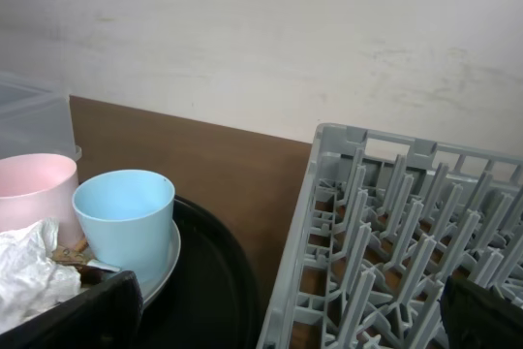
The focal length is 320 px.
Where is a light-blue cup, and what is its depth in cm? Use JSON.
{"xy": [123, 200], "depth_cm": 29.3}
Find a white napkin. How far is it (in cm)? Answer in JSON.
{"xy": [28, 282], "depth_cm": 21.8}
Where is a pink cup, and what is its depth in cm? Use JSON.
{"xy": [31, 183], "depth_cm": 29.2}
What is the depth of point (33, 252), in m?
0.235
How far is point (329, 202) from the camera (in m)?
0.447
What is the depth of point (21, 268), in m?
0.224
